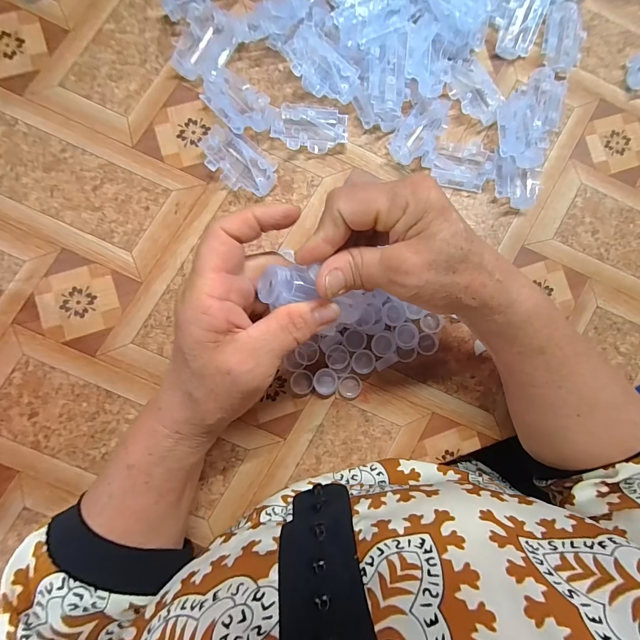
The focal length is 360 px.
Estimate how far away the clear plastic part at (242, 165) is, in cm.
32.1
